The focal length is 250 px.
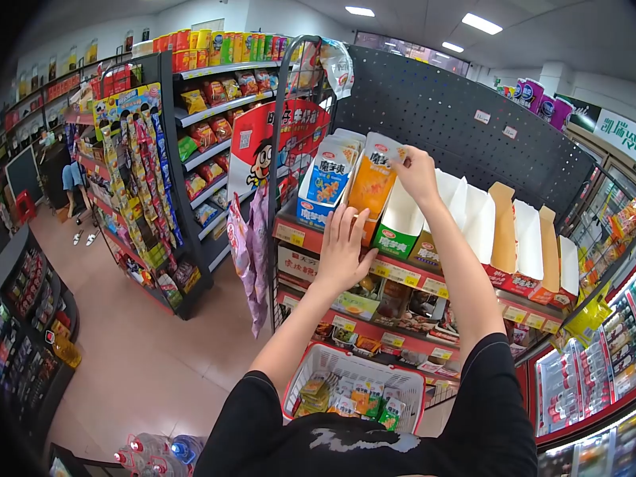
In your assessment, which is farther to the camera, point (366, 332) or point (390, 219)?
point (366, 332)

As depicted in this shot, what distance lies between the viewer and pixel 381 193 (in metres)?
0.452

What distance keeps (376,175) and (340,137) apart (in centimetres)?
11.2

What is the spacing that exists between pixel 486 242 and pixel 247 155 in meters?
0.469

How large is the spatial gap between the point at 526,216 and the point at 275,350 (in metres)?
0.671

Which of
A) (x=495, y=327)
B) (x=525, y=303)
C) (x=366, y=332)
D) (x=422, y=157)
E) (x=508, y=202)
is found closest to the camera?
(x=495, y=327)

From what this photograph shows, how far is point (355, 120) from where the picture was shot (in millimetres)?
583

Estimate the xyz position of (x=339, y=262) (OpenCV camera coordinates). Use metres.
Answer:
(0.035, 0.039, 0.390)

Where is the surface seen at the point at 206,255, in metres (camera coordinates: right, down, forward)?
(-0.786, 0.118, 1.587)

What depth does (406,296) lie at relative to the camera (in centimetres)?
62.7

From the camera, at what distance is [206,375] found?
123.1 cm

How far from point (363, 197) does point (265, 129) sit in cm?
22.6

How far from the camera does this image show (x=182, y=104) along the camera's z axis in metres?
0.959

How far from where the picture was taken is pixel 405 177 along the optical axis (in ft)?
1.198

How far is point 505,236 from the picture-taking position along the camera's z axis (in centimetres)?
44.4

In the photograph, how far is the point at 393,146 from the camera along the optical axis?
39.2 cm

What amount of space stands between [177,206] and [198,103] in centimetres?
54.5

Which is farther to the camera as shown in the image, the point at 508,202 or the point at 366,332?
the point at 366,332

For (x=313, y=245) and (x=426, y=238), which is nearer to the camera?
(x=426, y=238)

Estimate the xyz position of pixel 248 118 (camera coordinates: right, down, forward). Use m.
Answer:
(-0.107, -0.179, 0.327)

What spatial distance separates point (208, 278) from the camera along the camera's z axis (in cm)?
164.6

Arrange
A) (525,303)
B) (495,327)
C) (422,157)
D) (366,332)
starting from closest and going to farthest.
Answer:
(495,327)
(422,157)
(525,303)
(366,332)

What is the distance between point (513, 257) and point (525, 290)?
0.082 metres
